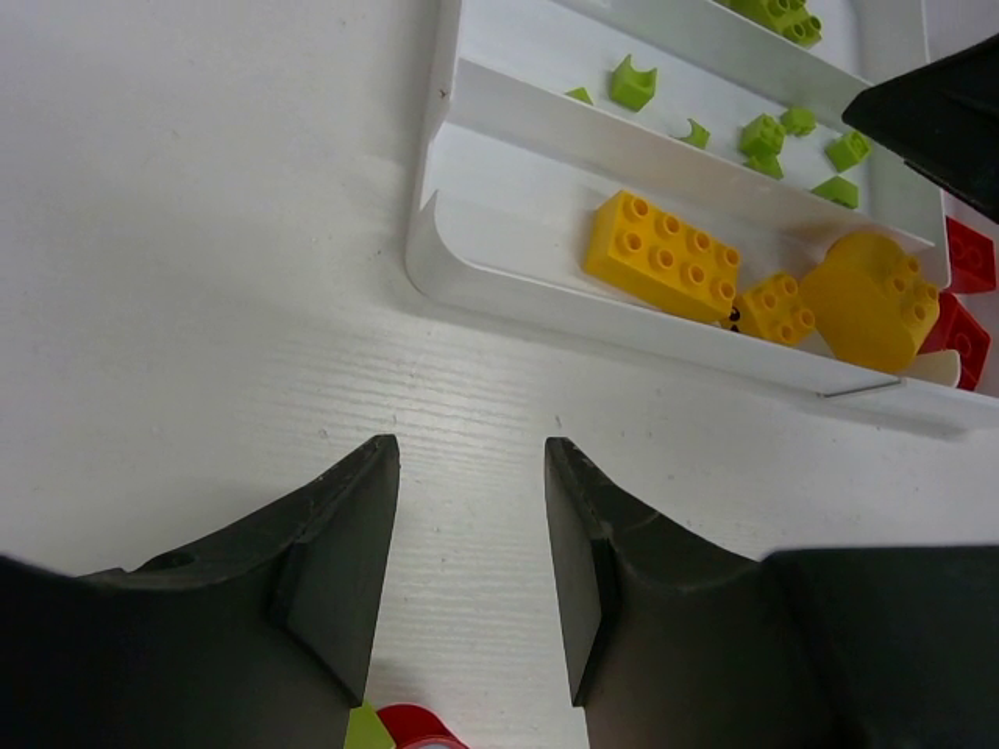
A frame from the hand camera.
> Sweeping a ruler's edge top-to-bottom across the picture, which object does it meet first, the yellow brick at column 647, row 253 or the lime green brick at column 632, row 86?
The lime green brick.
> Suppose the photo is turned upside down. Does the yellow brick at column 647, row 253 end up nearer the top than the lime green brick at column 632, row 86?
Yes.
